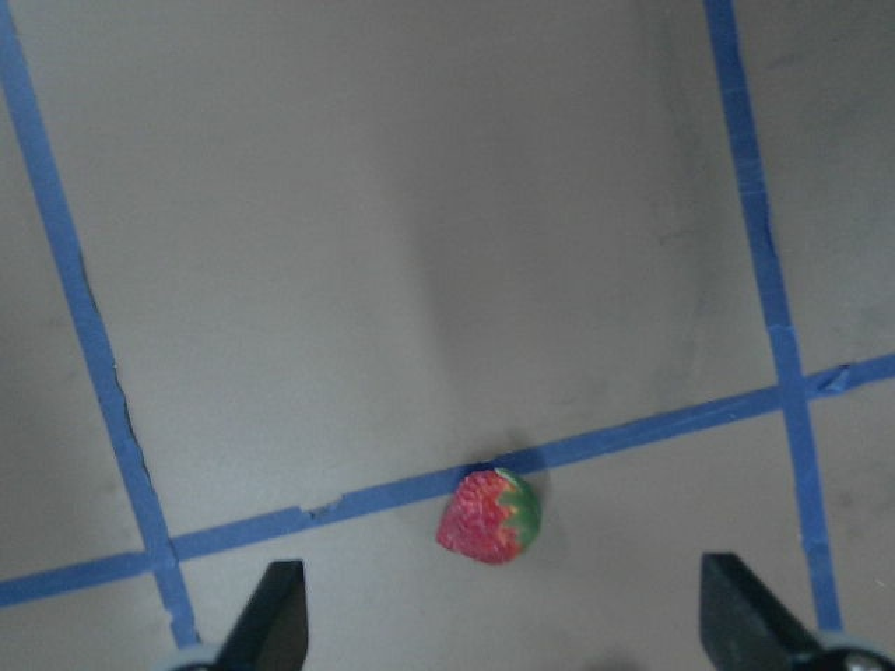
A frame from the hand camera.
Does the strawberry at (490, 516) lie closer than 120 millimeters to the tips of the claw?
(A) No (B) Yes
B
